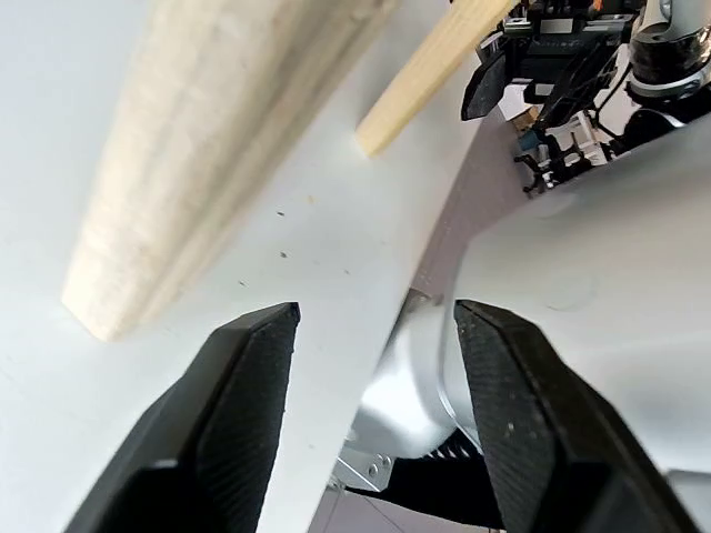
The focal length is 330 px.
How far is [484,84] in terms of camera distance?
24.3cm

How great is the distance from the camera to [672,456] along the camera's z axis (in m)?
0.098

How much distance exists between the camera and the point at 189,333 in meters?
0.134

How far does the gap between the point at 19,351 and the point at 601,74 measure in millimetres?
335

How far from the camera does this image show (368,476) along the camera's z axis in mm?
325

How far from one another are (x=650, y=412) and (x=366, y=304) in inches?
5.79

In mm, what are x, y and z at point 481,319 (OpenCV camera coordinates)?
(28, 7, 81)

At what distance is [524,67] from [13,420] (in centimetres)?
33.7

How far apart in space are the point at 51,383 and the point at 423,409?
0.184 m

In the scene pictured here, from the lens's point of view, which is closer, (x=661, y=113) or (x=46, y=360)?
(x=46, y=360)

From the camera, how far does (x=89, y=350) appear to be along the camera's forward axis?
0.111m

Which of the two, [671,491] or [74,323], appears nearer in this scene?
[671,491]

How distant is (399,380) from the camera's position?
0.218 m

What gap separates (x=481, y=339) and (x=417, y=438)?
178mm

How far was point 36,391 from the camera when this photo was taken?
0.099 m

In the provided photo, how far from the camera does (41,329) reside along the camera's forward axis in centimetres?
10.4

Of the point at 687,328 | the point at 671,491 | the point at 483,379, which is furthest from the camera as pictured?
the point at 687,328

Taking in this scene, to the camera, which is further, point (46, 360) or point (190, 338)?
point (190, 338)

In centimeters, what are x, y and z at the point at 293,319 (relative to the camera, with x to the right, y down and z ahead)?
(-2.1, 0.9, 9.5)

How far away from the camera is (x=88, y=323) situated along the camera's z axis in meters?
0.112

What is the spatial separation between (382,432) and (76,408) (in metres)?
0.180

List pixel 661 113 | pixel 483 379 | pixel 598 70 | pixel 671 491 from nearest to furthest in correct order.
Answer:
pixel 671 491 < pixel 483 379 < pixel 598 70 < pixel 661 113

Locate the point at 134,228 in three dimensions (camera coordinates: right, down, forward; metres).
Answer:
(-0.060, -0.016, 0.088)
